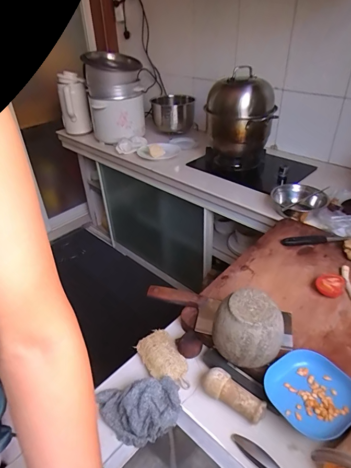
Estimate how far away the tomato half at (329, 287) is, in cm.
69.5
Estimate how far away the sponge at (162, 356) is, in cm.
60.5
